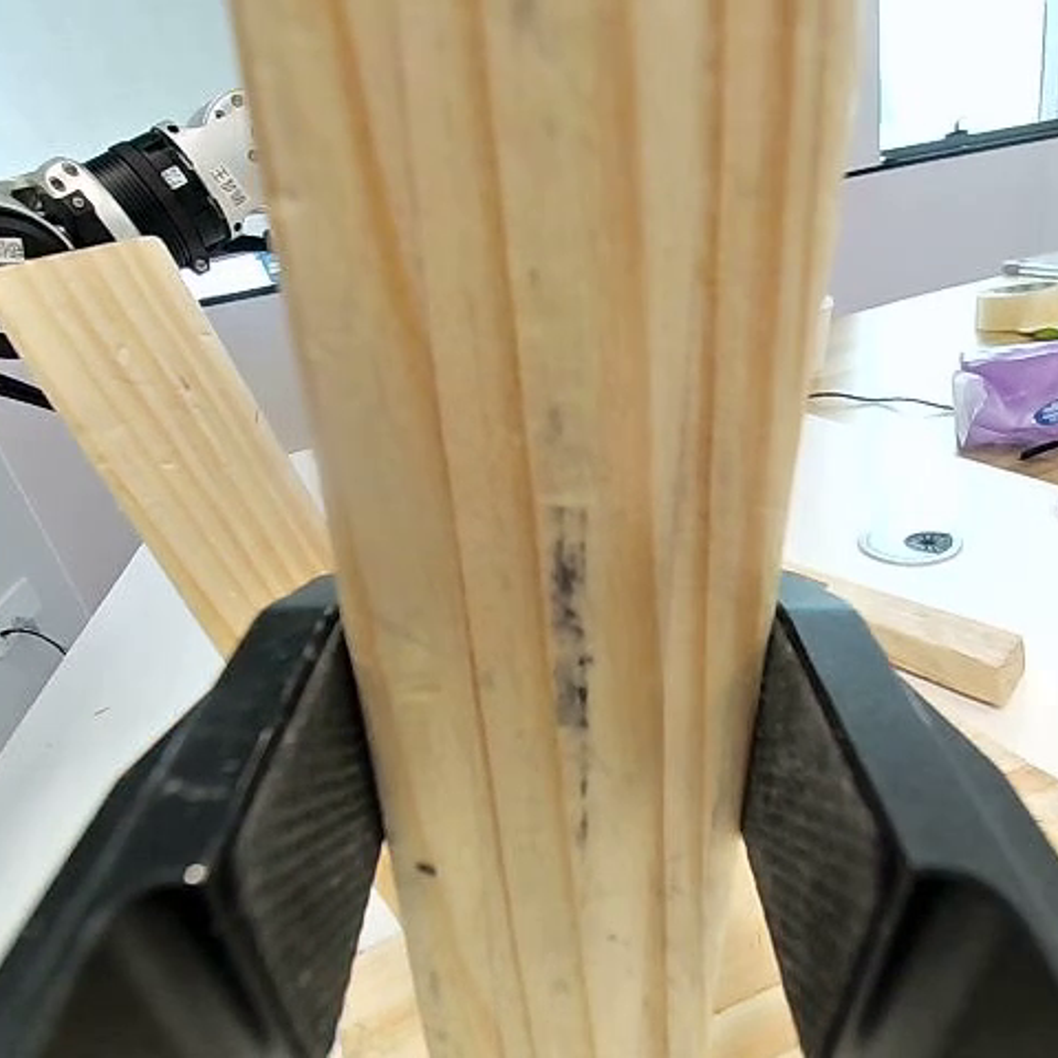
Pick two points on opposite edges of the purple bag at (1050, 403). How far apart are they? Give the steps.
True span ~ 8.0 cm
Edges: (1049, 343), (1051, 440)
Span in pixels = sqrt((1051 - 1049)**2 + (440 - 343)**2) = 97 px
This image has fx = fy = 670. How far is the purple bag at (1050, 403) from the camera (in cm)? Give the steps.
Depth = focal length * true span / span in pixels = 670 * 8.0 / 97 = 55.3 cm
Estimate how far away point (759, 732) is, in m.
0.073
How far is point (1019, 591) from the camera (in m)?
0.365
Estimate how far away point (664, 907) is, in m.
0.079
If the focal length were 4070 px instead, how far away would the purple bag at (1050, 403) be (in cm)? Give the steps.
Depth = focal length * true span / span in pixels = 4070 * 8.0 / 97 = 335.7 cm
